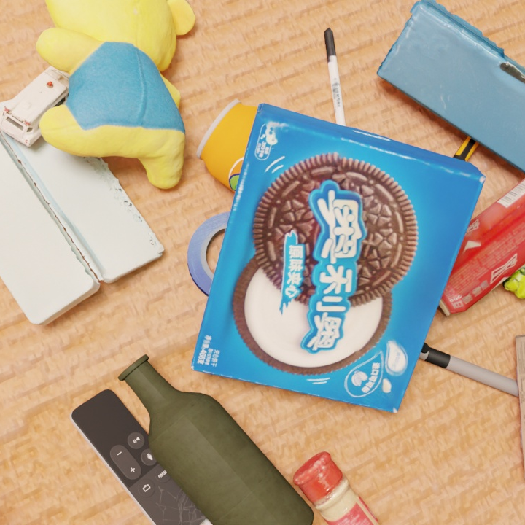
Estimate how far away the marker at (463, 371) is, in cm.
67.3
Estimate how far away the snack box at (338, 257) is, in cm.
58.6
